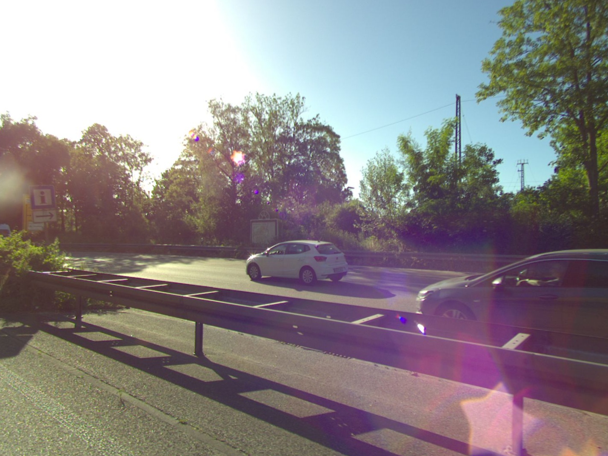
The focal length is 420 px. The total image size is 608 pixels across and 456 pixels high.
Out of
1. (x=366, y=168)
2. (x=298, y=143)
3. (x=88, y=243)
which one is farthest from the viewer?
(x=298, y=143)

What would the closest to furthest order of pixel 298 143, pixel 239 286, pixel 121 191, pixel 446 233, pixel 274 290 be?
pixel 274 290 → pixel 239 286 → pixel 446 233 → pixel 298 143 → pixel 121 191

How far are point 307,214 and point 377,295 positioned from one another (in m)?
20.6

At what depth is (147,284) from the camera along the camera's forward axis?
1489cm

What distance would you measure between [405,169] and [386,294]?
1418cm

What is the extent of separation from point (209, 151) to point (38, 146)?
38.5 meters

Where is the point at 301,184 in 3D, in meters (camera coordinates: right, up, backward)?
(-0.25, 4.16, -41.83)

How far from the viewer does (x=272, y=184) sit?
45003 mm

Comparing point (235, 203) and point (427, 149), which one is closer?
point (427, 149)

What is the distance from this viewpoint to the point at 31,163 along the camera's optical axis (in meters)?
55.3

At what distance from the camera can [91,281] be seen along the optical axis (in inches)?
336

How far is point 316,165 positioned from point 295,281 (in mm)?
33868

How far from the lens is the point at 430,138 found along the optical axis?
67.6 feet

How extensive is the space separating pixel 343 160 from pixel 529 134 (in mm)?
34649

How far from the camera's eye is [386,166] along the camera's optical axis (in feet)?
76.2

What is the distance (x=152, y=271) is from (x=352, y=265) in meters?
11.3

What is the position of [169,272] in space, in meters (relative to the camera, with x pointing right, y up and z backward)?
(-6.29, -1.99, -19.71)

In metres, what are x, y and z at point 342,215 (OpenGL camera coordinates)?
(2.48, 0.80, -27.16)

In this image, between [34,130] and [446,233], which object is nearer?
[446,233]

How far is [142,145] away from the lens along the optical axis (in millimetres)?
56398

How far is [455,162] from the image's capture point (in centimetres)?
1874

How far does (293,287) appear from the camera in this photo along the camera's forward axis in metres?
13.9
